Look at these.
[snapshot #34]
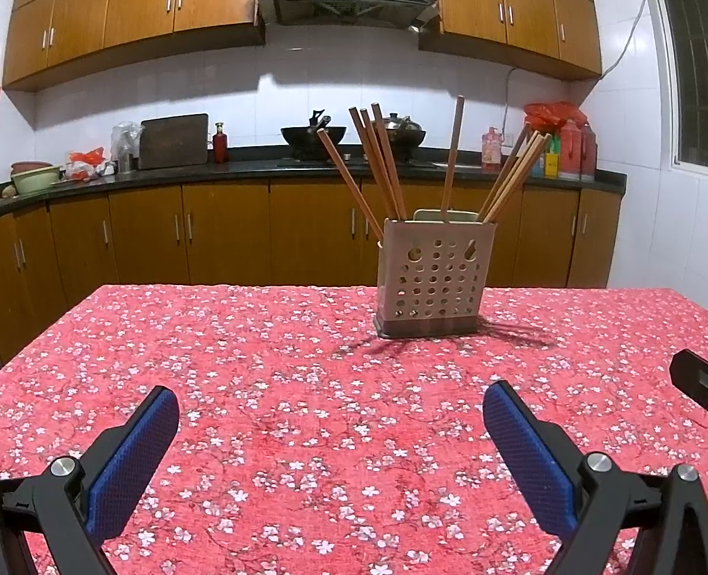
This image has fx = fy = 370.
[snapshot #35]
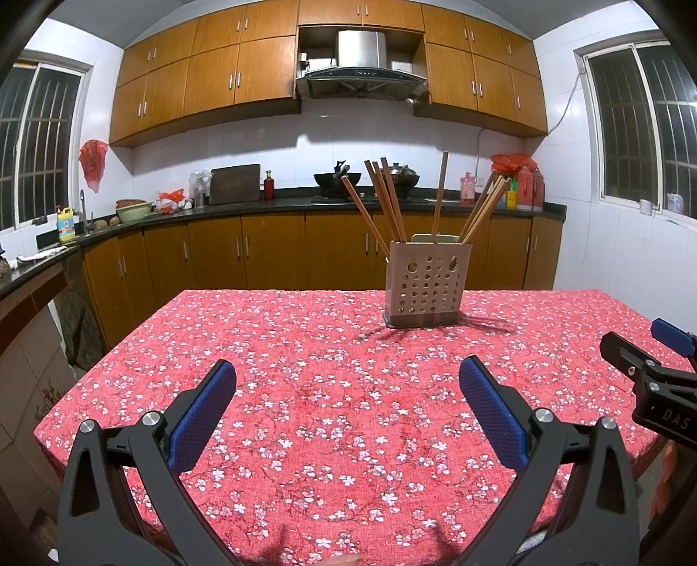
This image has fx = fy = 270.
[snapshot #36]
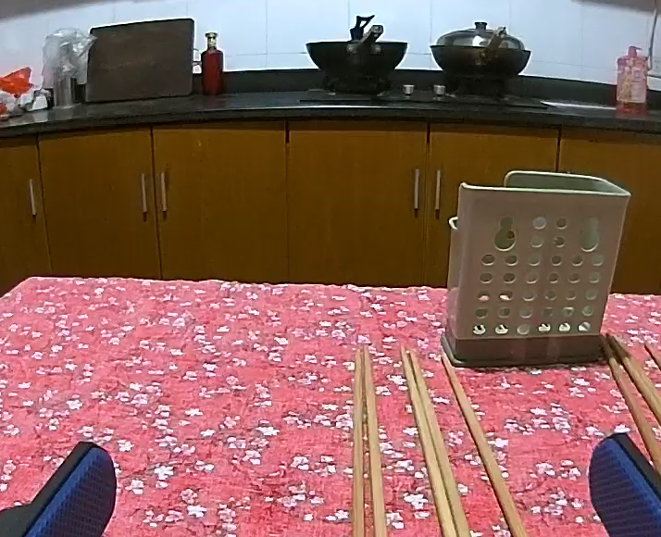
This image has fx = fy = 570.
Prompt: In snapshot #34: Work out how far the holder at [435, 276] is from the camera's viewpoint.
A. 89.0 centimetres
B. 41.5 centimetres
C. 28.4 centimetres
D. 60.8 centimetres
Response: B

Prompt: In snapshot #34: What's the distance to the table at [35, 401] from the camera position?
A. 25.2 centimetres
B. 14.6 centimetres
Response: A

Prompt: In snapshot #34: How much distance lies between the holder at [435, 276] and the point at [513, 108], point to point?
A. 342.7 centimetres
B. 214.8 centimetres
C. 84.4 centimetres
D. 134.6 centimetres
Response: B

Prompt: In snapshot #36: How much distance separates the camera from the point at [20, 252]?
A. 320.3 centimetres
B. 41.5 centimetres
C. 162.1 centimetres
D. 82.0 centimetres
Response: C

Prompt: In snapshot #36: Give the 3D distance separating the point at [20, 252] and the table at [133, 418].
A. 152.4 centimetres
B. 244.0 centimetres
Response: A

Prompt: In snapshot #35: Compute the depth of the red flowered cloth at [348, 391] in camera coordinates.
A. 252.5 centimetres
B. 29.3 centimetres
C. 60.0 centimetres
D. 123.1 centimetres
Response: B

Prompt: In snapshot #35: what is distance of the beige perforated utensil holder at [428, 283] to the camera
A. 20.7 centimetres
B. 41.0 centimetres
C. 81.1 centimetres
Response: B

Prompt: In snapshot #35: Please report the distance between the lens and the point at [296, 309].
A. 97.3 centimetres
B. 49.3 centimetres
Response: B

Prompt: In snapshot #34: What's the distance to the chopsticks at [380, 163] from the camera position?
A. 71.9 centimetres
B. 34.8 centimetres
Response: B

